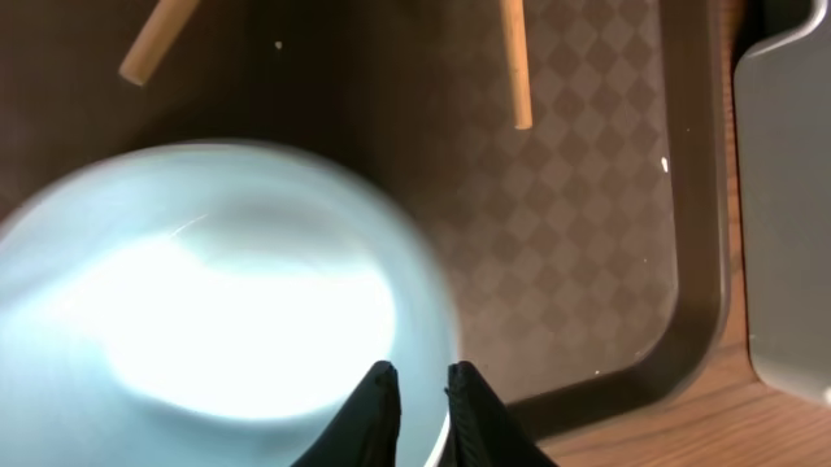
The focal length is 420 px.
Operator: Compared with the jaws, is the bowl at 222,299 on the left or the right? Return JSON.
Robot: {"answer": "left"}
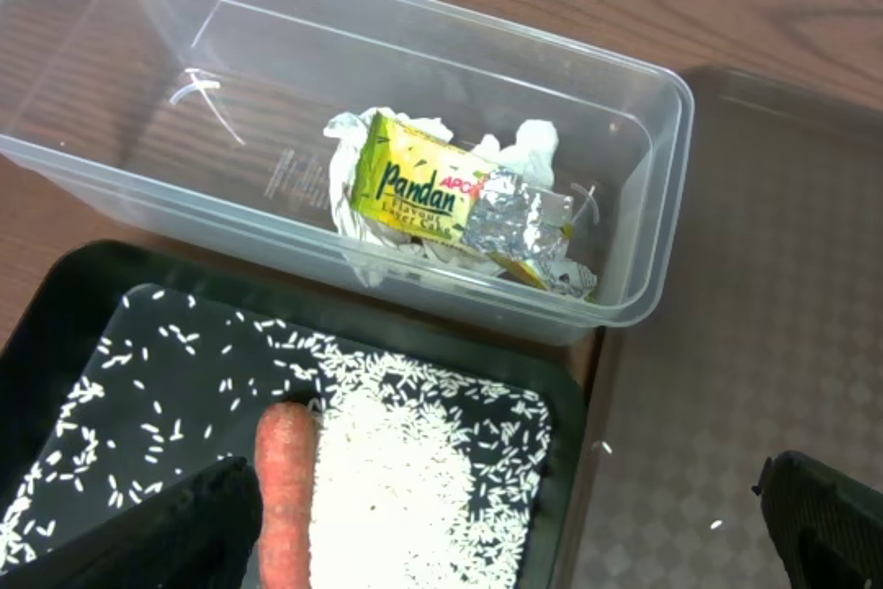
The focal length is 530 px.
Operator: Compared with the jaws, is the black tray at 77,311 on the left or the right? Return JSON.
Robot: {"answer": "left"}
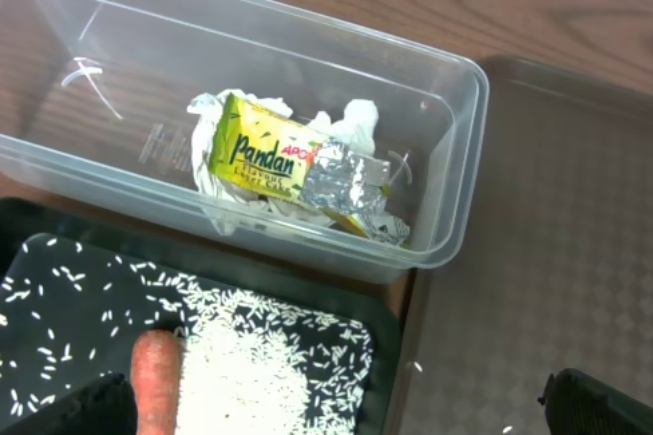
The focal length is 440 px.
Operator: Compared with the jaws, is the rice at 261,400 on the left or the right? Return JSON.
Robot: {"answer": "left"}
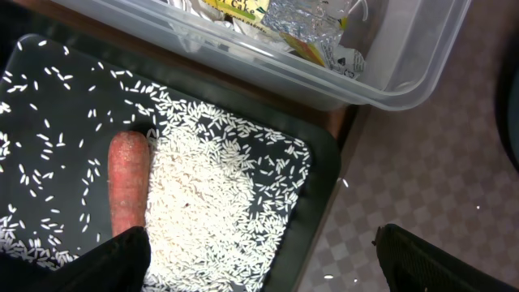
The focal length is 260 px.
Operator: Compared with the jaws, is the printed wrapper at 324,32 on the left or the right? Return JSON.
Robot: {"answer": "right"}
